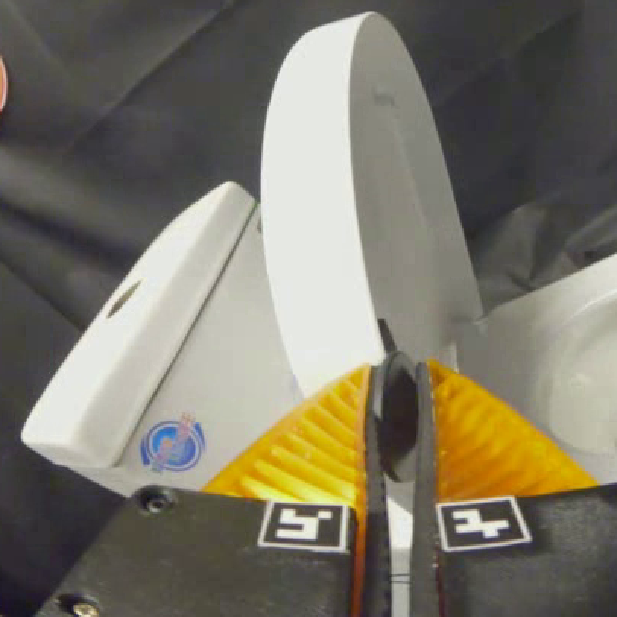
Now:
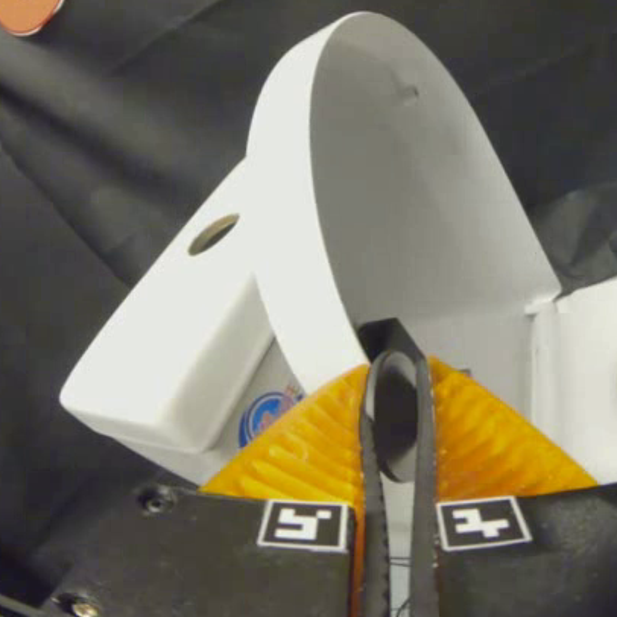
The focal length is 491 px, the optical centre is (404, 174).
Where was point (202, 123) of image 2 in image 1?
[149, 200]
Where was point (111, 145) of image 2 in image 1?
[75, 226]
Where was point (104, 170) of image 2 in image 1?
[74, 251]
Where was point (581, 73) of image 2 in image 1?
[493, 93]
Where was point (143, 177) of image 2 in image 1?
[113, 255]
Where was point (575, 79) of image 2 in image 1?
[489, 100]
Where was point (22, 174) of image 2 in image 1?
[2, 262]
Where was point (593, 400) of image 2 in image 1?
hidden
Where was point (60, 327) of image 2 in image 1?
hidden
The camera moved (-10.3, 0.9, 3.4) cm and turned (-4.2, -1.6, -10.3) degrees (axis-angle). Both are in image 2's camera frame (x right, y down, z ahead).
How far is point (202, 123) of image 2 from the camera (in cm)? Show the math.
In image 1: (149, 200)
Lens distortion: too large to triangulate
Depth ≈ 93.4 cm
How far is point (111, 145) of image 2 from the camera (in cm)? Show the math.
In image 1: (75, 226)
Lens distortion: too large to triangulate
Depth ≈ 94.8 cm
